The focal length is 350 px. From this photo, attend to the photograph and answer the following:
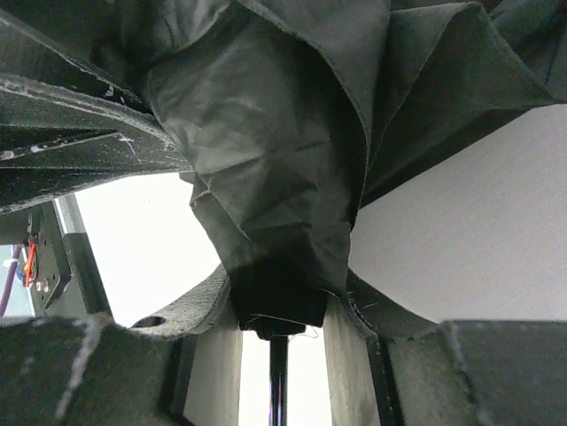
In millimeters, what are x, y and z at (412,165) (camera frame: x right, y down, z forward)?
(53, -21, 142)

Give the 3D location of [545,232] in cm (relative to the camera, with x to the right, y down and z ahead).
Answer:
(9.1, 0.6, 11.6)

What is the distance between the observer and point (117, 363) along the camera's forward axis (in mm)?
41

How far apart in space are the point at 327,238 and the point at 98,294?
0.30 metres

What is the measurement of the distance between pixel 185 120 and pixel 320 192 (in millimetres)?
43

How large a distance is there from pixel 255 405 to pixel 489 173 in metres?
0.18

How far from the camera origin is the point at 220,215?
0.12 meters

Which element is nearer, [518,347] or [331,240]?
[518,347]

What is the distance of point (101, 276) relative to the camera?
31.9 centimetres

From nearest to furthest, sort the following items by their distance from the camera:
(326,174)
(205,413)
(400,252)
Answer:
1. (205,413)
2. (326,174)
3. (400,252)

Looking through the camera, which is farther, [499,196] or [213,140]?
[499,196]

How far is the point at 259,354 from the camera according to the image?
202 millimetres

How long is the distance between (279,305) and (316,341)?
66mm

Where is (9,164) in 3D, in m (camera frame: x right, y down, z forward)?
(-0.078, -0.014, 0.096)

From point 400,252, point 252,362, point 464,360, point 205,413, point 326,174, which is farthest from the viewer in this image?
point 252,362

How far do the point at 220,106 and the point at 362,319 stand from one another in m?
0.06

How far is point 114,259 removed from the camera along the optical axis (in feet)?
1.00

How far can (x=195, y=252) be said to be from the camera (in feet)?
0.77

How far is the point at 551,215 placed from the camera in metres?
0.12

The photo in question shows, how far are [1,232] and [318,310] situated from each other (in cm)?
37.8

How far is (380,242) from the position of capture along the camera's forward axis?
0.502 feet

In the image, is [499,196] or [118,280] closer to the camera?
[499,196]

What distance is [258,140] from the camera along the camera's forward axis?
0.09 meters
